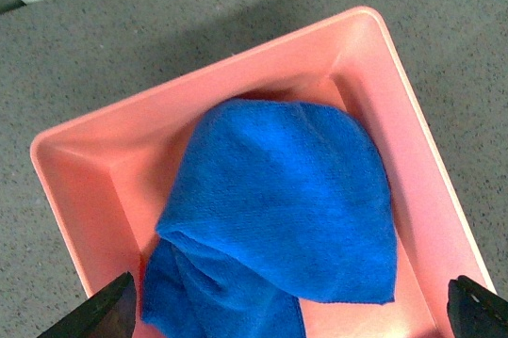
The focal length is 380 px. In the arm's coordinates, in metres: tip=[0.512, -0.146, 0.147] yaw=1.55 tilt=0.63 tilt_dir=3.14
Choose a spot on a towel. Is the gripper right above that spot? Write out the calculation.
Towel: at (278, 239)
Spot straight below the gripper: (267, 256)
Error right in the picture ~ 0.008 m
Error up in the picture ~ 0.012 m
Picture right, in the arm's axes = (cos(yaw), sin(yaw)) = (cos(1.55), sin(1.55)) = (0.021, 1.000)
Picture up, in the arm's axes = (-sin(yaw), cos(yaw)) = (-1.000, 0.021)
Move = error right * picture right + error up * picture up = 0.008 * (0.021, 1.000) + 0.012 * (-1.000, 0.021) = (-0.012, 0.008) m
Goal = tip + move = (0.512, -0.146) + (-0.012, 0.008) = (0.500, -0.138) m
Distance to move = sqrt((-0.012)**2 + 0.008**2) = 0.014 m
Lined up (within 0.02 m)? 0.014 < 0.02, so yes
